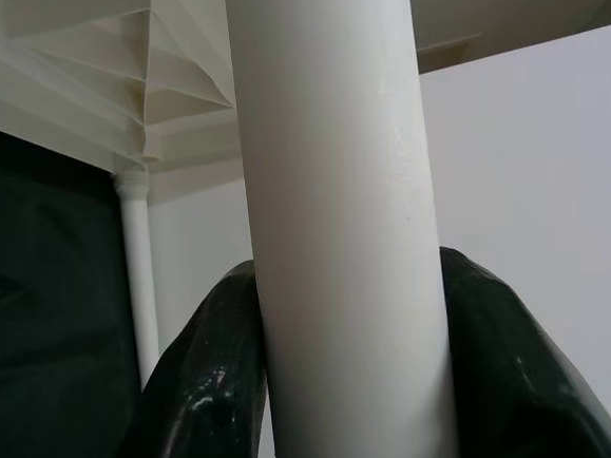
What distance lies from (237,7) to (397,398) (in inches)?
2.64

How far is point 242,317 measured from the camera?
0.070m

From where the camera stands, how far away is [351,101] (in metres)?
0.065

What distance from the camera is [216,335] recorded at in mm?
66

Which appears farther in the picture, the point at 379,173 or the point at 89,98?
the point at 89,98

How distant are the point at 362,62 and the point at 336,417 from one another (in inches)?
2.16

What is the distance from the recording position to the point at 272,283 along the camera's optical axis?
7.0 centimetres

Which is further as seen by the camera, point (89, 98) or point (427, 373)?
point (89, 98)

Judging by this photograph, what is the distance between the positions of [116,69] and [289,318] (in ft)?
0.965

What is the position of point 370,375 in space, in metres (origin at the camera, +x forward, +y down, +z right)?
(0.064, 0.022, 0.010)

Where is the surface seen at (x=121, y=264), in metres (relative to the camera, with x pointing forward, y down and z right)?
(0.581, 0.048, -0.252)

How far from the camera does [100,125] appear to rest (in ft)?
1.284

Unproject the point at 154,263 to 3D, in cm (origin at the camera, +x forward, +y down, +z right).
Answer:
(61.0, 4.9, -21.7)

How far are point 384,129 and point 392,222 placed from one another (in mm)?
14

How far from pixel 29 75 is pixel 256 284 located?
0.331 meters

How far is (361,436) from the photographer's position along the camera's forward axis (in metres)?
0.064

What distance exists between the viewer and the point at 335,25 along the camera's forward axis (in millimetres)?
64

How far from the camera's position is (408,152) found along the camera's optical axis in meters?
0.067

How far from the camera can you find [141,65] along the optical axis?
0.306 meters

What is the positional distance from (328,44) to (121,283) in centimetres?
57.6
